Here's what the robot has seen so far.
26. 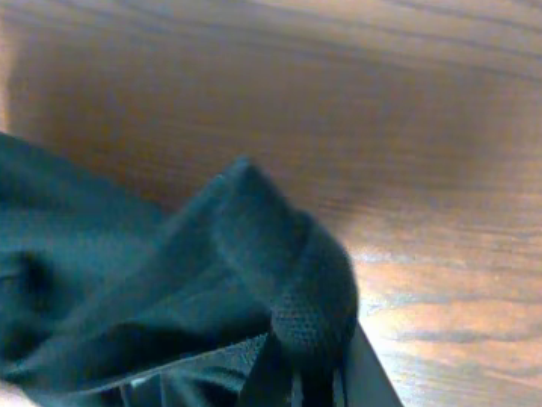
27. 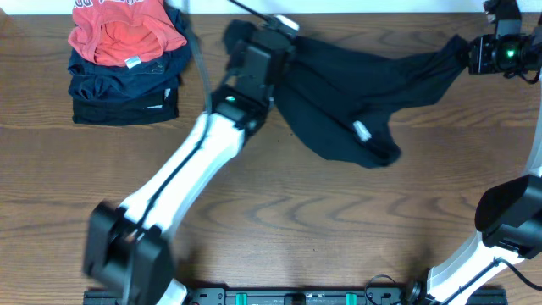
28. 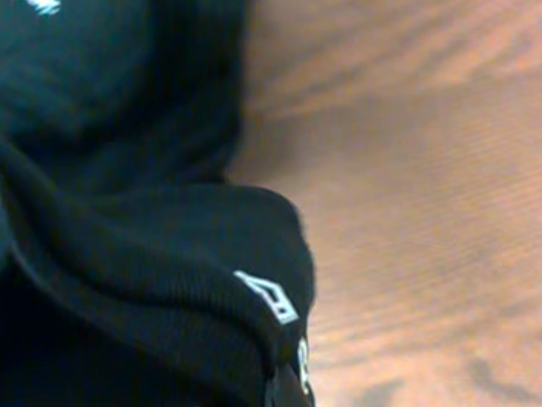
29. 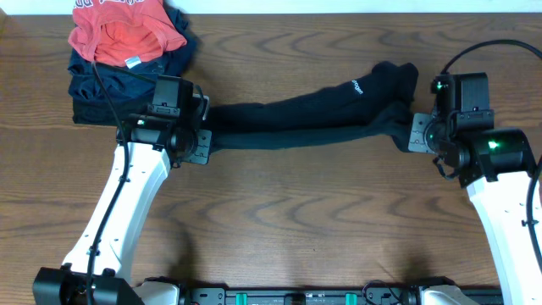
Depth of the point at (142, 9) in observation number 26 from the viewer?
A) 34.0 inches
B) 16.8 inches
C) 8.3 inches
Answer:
B)
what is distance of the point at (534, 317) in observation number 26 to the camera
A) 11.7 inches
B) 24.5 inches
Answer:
A)
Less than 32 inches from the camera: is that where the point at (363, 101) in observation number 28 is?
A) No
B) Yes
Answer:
B)
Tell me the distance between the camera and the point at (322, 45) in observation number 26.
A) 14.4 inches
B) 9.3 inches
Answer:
A)
